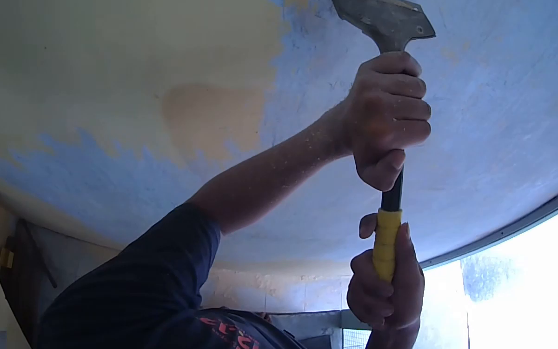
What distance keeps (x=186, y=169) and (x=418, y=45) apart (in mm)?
466

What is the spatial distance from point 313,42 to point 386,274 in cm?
24.2

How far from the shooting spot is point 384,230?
241 millimetres

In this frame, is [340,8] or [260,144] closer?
[340,8]

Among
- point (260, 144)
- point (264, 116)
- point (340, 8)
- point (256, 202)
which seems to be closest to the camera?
point (340, 8)

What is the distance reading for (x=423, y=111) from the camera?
0.681ft

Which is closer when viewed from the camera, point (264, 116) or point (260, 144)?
point (264, 116)

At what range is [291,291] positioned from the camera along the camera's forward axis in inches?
87.25

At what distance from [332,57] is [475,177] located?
531 millimetres

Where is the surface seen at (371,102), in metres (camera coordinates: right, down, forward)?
(0.071, -0.053, 0.205)

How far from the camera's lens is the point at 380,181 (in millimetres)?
218

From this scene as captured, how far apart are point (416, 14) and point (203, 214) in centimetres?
32.8

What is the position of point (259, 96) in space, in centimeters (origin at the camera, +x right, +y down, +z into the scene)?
(-2.5, -9.8, 35.4)

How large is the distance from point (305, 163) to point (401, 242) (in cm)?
12.9

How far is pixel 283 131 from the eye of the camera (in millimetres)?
423

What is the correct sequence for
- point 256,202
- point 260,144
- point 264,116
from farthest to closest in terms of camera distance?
1. point 260,144
2. point 264,116
3. point 256,202

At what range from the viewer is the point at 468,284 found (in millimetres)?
2816

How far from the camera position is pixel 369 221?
0.816 ft

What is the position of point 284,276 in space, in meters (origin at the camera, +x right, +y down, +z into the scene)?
(0.052, 0.844, 2.253)

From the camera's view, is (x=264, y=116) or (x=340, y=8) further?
(x=264, y=116)

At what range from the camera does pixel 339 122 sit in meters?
0.27

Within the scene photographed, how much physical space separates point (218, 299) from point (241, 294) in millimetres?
196

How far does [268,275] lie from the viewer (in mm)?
2267
